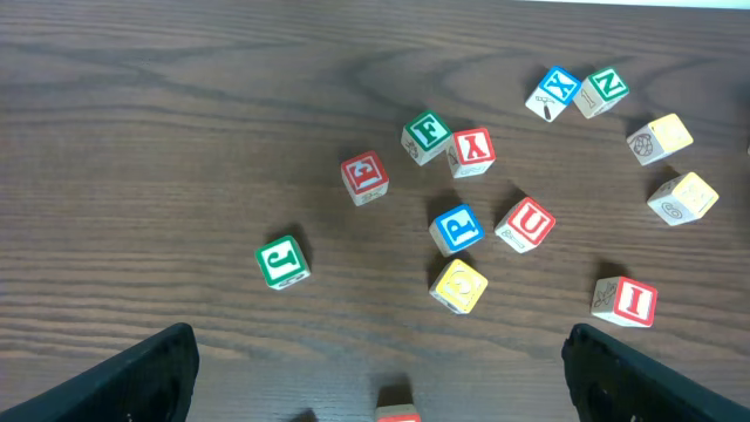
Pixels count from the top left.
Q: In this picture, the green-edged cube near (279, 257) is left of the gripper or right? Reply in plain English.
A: To bring the tool in line with the green-edged cube near (279, 257), nudge it left.
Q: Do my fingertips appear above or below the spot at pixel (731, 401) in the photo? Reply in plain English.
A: The fingertips appear above the spot at pixel (731, 401) in the photo.
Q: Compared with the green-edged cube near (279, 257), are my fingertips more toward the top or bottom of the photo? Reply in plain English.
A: The fingertips are closer to the bottom edge than the green-edged cube near (279, 257).
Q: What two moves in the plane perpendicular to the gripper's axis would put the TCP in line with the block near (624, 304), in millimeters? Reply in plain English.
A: The alignment correction needed for the block near (624, 304) in the gripper's own frame is 186 mm right and 116 mm down.
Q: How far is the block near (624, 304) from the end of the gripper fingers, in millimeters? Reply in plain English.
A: Measured at the fingertips, my distance to the block near (624, 304) is 268 mm.
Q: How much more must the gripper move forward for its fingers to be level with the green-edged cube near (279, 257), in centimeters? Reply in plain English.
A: The forward distance from the fingertips along the approach axis to the green-edged cube near (279, 257) is 16.9 cm.
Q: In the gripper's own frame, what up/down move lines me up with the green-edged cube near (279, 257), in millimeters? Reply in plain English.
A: The up/down move of the end effector in its own frame that lines it up with the green-edged cube near (279, 257) is 83 mm down.
